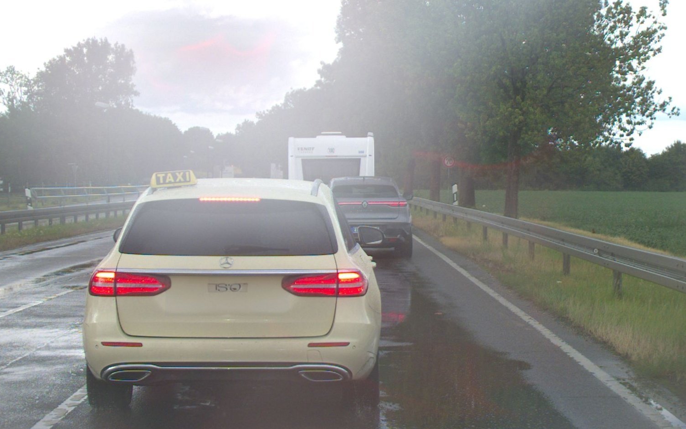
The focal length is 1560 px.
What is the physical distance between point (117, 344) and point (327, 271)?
1255 mm

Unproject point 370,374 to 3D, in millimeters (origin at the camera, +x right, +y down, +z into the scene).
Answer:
(158, 912, 8984)

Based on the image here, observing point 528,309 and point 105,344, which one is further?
point 528,309

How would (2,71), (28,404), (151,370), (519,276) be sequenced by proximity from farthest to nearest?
(2,71)
(519,276)
(28,404)
(151,370)

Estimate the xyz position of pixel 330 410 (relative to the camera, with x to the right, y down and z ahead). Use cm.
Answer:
(-7, 113, 910)

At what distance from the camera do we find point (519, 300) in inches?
754

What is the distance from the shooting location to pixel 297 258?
8934mm

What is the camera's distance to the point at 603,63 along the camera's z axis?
197 ft

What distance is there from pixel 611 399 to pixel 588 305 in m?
6.05

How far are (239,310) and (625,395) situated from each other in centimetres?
326

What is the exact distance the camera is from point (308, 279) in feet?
29.3

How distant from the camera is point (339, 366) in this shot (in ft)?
29.0

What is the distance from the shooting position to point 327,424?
887 centimetres

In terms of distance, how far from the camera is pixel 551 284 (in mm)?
20235

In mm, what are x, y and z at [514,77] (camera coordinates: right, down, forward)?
(5725, -4562, 52151)

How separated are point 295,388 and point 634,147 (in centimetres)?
4547

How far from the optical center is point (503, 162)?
70.6 m

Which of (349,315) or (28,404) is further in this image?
(28,404)

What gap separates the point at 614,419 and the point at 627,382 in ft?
6.32

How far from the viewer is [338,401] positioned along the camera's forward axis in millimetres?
8836

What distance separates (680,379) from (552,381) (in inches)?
37.4

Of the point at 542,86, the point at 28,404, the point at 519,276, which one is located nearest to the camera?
the point at 28,404

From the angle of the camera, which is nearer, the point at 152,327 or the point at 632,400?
the point at 152,327
